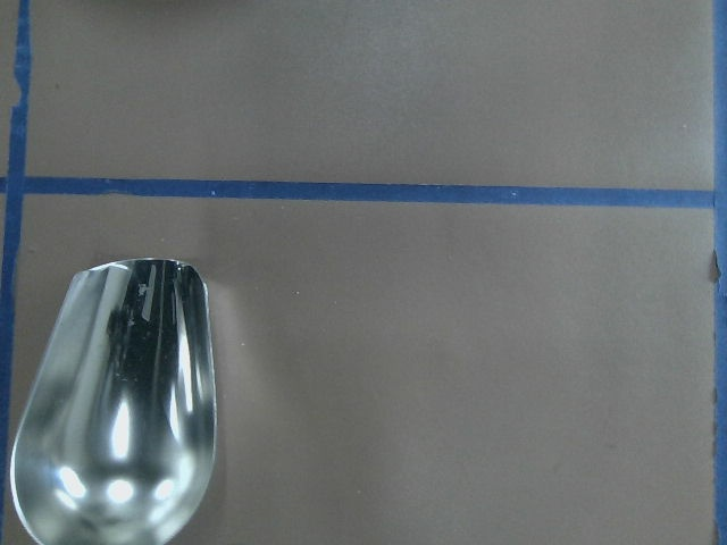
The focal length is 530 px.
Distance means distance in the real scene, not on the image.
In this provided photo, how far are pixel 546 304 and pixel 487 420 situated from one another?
2.88 inches

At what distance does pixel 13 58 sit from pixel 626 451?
416mm

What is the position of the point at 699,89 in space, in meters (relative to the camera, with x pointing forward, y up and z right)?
(0.302, 0.105, 0.193)

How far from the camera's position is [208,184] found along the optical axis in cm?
30.0

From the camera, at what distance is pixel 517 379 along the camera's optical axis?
295mm

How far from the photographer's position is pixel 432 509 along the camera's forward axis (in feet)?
0.959

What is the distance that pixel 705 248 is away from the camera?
29.8 cm

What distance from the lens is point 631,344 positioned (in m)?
0.296

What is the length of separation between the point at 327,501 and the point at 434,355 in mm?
100

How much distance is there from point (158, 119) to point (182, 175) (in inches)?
1.39

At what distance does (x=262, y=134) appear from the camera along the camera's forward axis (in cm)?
30.1

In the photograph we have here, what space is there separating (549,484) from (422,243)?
0.499ft

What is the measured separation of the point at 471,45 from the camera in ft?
0.994

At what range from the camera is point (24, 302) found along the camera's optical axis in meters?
0.297

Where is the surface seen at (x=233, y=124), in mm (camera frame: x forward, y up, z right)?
(301, 84, -75)

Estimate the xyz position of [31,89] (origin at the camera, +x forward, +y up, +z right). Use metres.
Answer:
(0.302, 0.105, -0.193)

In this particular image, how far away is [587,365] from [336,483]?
0.510 feet

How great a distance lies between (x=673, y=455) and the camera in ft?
0.962
